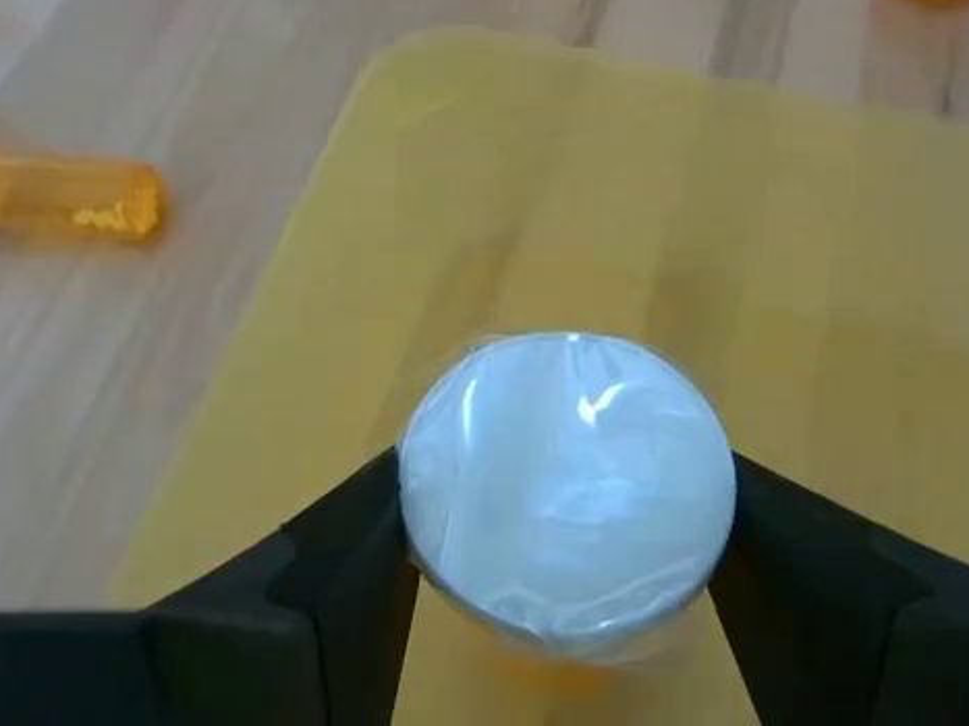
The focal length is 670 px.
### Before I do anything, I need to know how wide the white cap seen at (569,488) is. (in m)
0.043 m

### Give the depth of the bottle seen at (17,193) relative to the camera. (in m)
0.193 m

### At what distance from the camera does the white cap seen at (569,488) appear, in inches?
3.4 in

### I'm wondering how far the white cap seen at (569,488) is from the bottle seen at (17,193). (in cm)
19.4 cm

